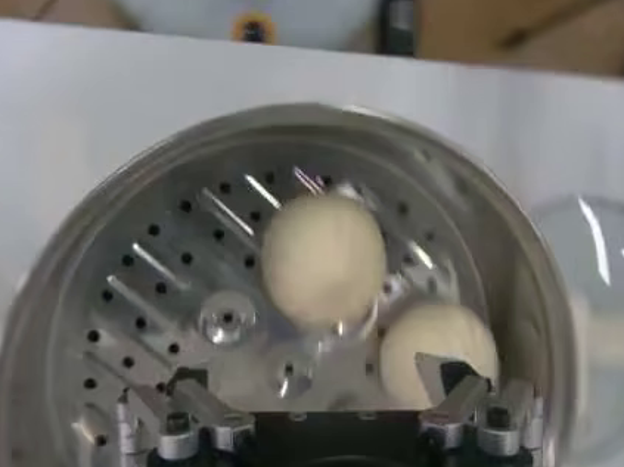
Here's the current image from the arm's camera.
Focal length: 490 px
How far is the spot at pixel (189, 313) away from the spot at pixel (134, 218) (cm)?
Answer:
About 6.2 cm.
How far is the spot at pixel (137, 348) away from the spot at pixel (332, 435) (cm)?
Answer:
About 16.5 cm.
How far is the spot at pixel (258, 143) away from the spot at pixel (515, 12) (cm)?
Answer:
About 124.4 cm.
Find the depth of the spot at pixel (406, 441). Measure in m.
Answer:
The depth is 0.150 m.
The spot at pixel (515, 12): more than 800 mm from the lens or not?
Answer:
yes
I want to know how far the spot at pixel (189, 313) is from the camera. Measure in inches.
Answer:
Depth: 11.1 in.
